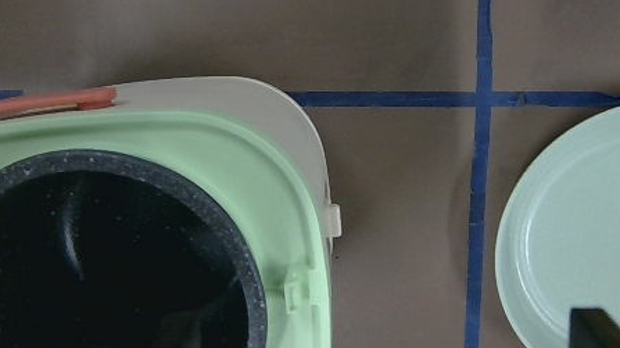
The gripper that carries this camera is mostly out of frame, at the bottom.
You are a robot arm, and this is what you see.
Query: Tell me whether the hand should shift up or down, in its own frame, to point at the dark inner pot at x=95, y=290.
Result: Down.
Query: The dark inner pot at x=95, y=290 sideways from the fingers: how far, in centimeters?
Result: Left: 15.0 cm.
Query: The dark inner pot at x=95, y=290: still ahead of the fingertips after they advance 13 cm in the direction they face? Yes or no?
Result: Yes.
